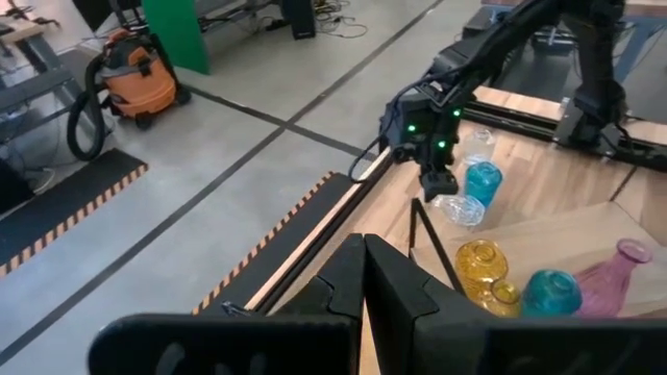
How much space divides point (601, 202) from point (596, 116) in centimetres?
18.8

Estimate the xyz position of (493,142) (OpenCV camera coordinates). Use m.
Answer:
(0.357, -0.109, 0.760)

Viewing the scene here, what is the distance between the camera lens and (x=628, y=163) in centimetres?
75.6

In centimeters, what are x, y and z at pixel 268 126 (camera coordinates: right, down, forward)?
(-50.7, -48.2, 254.7)

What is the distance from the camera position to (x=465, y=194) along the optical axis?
2.304ft

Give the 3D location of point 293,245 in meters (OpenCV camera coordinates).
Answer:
(-0.217, 0.283, 1.742)

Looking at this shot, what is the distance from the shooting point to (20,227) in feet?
6.739

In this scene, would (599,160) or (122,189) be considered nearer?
(599,160)

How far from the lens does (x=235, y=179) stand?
2169mm

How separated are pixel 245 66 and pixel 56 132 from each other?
165.8 centimetres

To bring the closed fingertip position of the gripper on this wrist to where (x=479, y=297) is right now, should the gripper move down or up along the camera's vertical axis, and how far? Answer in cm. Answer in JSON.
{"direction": "down", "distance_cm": 12.8}

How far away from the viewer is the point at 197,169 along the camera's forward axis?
7.501 ft

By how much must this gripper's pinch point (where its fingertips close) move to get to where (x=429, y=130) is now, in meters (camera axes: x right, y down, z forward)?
(0.146, -0.118, 0.448)

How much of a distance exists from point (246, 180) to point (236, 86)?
1.281m

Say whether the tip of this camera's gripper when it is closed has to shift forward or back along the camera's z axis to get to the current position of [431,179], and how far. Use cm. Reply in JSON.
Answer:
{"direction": "forward", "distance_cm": 45.8}

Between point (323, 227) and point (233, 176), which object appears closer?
point (323, 227)

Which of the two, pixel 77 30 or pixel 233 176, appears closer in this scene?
pixel 233 176

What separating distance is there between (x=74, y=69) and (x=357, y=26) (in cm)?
265.9

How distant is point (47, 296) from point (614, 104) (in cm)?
238.4

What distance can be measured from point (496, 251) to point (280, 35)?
12.507 ft

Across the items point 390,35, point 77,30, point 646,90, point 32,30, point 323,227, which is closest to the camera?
point 323,227

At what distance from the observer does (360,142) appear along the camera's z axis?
2.298m

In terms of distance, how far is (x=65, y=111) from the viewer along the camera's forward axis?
8.390 ft

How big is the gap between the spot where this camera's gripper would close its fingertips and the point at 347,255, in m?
0.024

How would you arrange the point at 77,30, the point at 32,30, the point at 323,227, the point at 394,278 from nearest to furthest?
the point at 394,278 < the point at 323,227 < the point at 32,30 < the point at 77,30

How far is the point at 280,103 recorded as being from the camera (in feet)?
9.043

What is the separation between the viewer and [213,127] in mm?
2628
